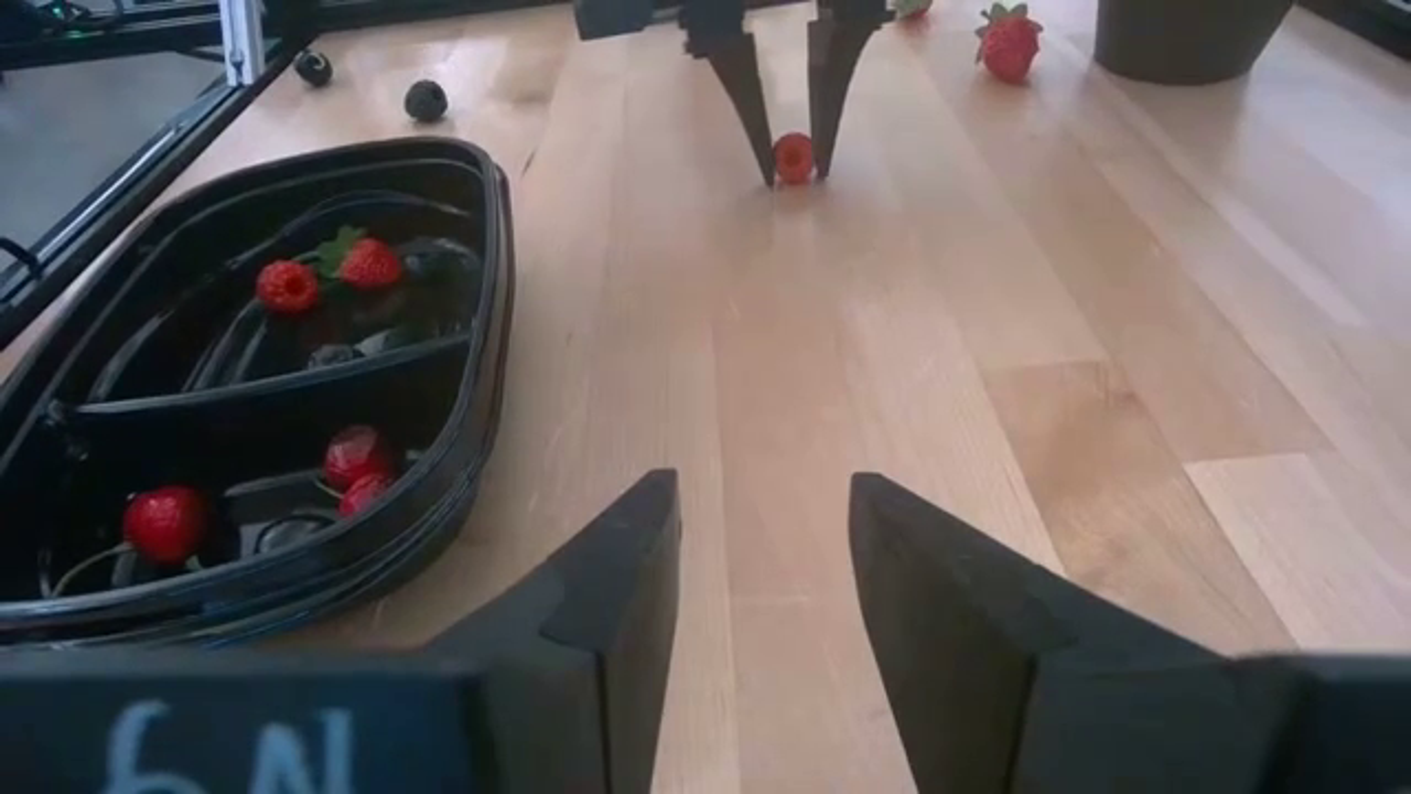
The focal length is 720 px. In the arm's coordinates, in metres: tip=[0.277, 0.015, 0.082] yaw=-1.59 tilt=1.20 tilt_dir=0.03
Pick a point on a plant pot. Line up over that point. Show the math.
Plant pot: at (1173, 43)
Where the gripper would land: (793, 759)
Gap right in the picture ≈ 0.230 m
Gap up in the picture ≈ 0.335 m
Picture right, in the arm's axes = (cos(yaw), sin(yaw)) = (cos(-1.59), sin(-1.59)) = (-0.019, -1.000)
Picture up, in the arm's axes = (-sin(yaw), cos(yaw)) = (1.000, -0.019)
Move = gap right * picture right + gap up * picture up = 0.230 * (-0.019, -1.000) + 0.335 * (1.000, -0.019) = (0.331, -0.236) m
New position = tip + move = (0.277, 0.015) + (0.331, -0.236) = (0.608, -0.221) m
Distance to move = sqrt(0.331^2 + (-0.236)^2) = 0.407 m
Lined up before moving (within 0.02 m)? 0.407 >= 0.02, so no
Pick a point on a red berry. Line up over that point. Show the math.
Red berry: at (164, 519)
Where the gripper would land: (793, 759)
Gap right in the picture ≈ -0.181 m
Gap up in the picture ≈ 0.064 m
Picture right, in the arm's axes = (cos(yaw), sin(yaw)) = (cos(-1.59), sin(-1.59)) = (-0.019, -1.000)
Picture up, in the arm's axes = (-sin(yaw), cos(yaw)) = (1.000, -0.019)
Move = gap right * picture right + gap up * picture up = -0.181 * (-0.019, -1.000) + 0.064 * (1.000, -0.019) = (0.067, 0.180) m
New position = tip + move = (0.277, 0.015) + (0.067, 0.180) = (0.344, 0.195) m
Distance to move = sqrt(0.067^2 + 0.180^2) = 0.192 m
Lined up before moving (within 0.02 m)? 0.192 >= 0.02, so no
